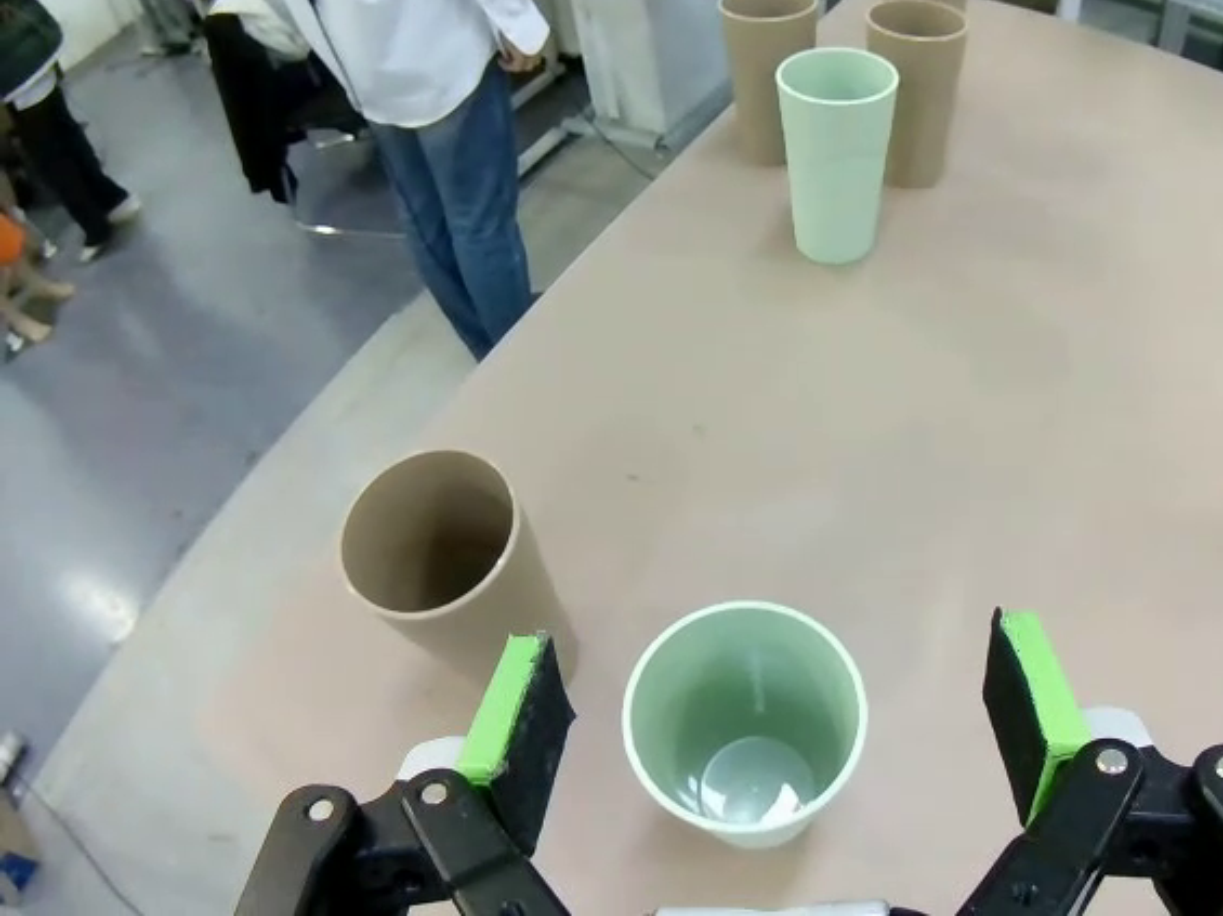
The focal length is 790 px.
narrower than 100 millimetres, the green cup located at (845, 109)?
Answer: yes
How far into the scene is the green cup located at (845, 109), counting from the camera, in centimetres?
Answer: 50.6 centimetres
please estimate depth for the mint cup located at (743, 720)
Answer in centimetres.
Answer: 38.0 centimetres
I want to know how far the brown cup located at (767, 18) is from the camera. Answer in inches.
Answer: 25.8 inches
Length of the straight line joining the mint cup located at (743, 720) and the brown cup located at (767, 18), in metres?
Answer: 0.586 metres
